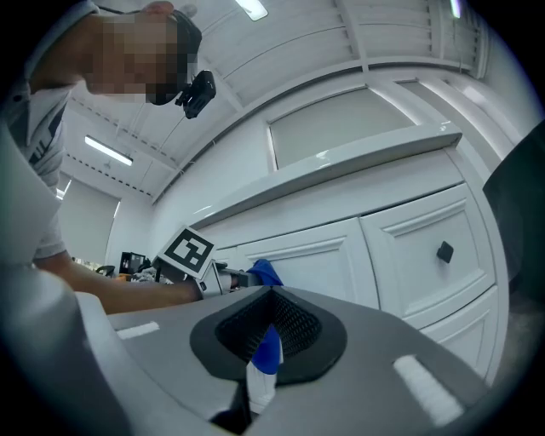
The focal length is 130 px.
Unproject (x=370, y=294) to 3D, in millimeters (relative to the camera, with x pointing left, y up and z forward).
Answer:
(-159, -122, 163)

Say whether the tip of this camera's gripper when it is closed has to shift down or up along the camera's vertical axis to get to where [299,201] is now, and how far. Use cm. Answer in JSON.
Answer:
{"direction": "up", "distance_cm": 9.4}

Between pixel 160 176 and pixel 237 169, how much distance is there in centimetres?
271.0

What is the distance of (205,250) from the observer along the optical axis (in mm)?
167

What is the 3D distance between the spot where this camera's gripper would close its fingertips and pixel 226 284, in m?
0.100

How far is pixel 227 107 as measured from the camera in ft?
5.160

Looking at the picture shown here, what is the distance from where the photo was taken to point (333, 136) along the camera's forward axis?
3.524 ft

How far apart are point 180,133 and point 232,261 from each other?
269.2 cm

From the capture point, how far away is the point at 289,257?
25.6 centimetres

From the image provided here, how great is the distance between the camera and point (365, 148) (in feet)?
0.658

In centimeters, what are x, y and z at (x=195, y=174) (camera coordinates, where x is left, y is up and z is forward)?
(133.3, 77.6, 195.6)

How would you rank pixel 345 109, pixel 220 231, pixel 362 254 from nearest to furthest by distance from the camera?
1. pixel 362 254
2. pixel 220 231
3. pixel 345 109

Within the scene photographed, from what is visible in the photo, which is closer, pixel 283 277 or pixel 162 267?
pixel 162 267

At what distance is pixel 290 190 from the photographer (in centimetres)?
28.7

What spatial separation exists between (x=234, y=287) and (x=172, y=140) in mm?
2945

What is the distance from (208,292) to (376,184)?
33.7 centimetres

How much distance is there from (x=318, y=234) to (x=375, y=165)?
7.77 inches

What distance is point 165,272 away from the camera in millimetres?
147

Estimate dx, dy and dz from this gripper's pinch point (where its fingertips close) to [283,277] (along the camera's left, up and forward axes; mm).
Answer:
(-30, -64, 143)

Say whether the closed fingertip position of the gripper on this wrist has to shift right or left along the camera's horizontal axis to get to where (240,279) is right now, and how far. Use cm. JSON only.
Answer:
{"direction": "left", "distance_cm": 4.5}

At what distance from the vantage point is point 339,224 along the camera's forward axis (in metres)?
0.225

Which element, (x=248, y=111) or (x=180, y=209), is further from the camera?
(x=180, y=209)

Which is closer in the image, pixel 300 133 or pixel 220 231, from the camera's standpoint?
pixel 220 231

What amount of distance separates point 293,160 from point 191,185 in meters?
1.711

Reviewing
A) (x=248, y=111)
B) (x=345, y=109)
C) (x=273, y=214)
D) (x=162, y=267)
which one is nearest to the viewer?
(x=162, y=267)

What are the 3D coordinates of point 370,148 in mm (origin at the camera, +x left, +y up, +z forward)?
(-191, 139, 195)

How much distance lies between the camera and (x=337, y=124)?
43.14 inches
